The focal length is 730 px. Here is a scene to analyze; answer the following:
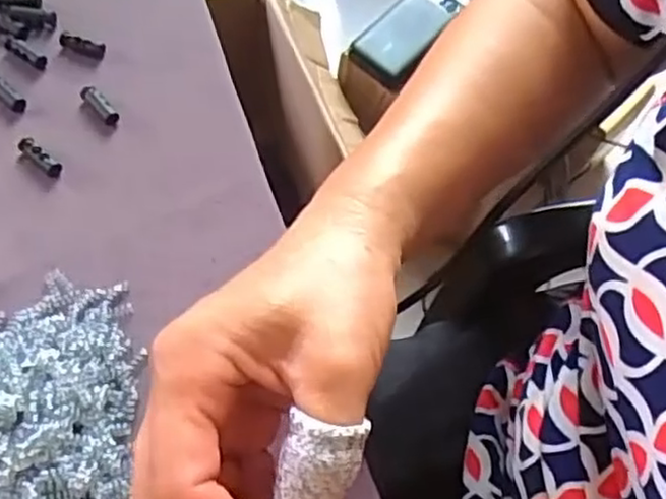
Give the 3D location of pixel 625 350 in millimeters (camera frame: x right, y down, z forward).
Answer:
(100, 34, 249)

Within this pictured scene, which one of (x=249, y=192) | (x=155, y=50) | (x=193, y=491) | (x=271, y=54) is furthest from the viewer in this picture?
(x=271, y=54)

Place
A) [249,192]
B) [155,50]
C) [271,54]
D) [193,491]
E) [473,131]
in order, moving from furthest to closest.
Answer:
[271,54]
[155,50]
[249,192]
[473,131]
[193,491]

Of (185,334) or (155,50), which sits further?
(155,50)

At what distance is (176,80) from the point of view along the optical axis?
404 millimetres

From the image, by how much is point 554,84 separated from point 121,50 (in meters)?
0.236

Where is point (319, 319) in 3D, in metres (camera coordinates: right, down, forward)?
(-0.004, 0.022, 0.235)

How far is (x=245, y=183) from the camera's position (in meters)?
0.377

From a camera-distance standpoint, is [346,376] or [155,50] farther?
[155,50]

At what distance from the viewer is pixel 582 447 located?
0.298 metres

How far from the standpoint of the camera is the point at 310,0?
2.118 meters

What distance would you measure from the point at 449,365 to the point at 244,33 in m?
0.559

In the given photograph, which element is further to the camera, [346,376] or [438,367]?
[438,367]

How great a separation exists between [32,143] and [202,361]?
20.6 centimetres

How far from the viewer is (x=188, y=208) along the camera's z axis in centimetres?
37.7

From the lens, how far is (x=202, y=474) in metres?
0.220

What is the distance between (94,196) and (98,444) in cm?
13.0

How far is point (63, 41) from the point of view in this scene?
410 mm

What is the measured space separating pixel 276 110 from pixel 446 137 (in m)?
0.640

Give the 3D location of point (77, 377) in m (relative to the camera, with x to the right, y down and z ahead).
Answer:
(-0.108, 0.054, 0.311)

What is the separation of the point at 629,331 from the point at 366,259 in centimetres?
9.3

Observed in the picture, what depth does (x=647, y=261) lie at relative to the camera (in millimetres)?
243

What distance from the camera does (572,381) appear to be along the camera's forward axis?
0.320 meters
